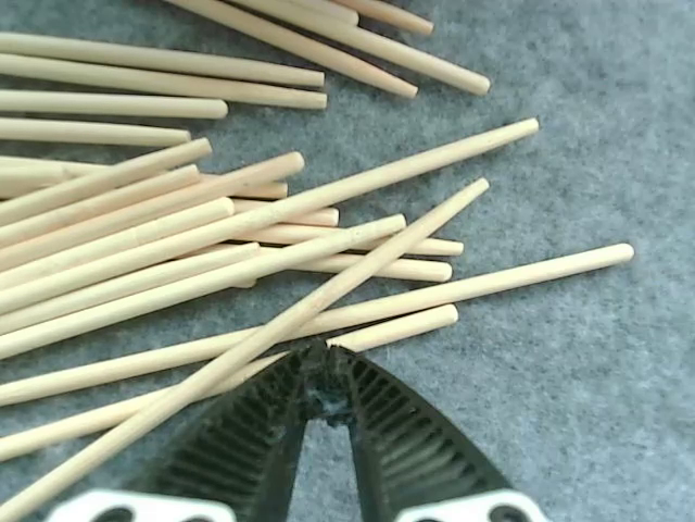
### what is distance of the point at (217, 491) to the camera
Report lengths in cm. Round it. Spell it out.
eight centimetres

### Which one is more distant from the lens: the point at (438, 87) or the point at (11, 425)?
the point at (438, 87)

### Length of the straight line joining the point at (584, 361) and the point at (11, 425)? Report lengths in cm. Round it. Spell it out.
sixteen centimetres

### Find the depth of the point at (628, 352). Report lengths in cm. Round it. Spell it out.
fifteen centimetres

